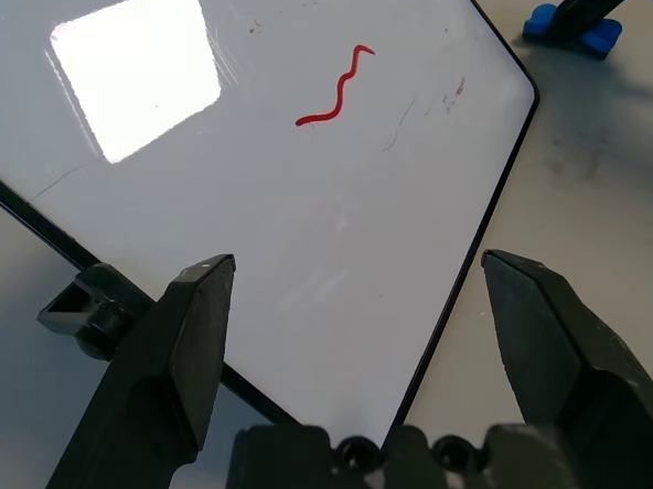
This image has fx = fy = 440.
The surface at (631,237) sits 138 mm from the camera.
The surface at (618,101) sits 172 mm from the camera.
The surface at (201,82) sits 79 mm from the camera.
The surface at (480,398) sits 106 mm from the camera.
